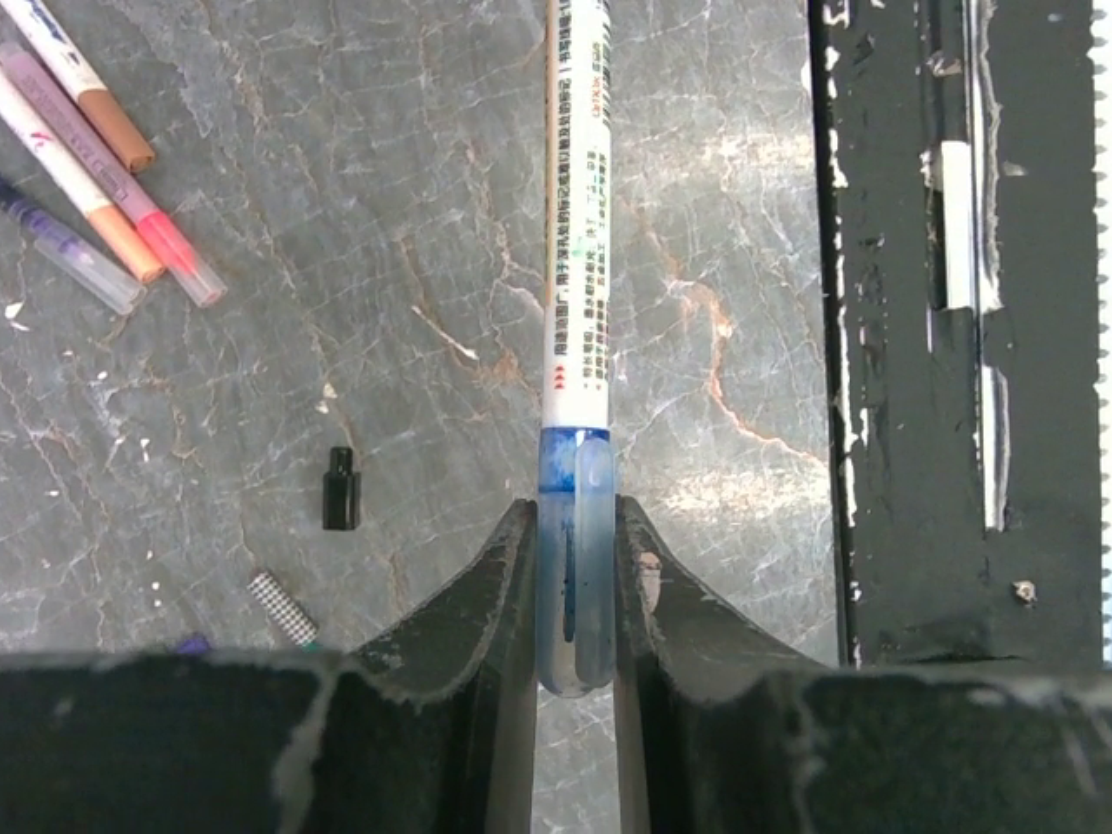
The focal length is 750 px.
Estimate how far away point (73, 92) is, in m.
0.28
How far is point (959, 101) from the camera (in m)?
0.31
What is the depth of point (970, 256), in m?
0.32
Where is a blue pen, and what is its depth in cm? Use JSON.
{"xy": [575, 452], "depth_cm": 12.2}
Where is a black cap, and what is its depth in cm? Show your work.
Position in the image: (341, 482)
Edges: (341, 447), (341, 529)
Span in the image = 529 - 447 = 82 px
True span ≈ 3.3 cm
Depth = focal length · true span / span in the image = 750 · 3.3 / 82 = 30.2 cm
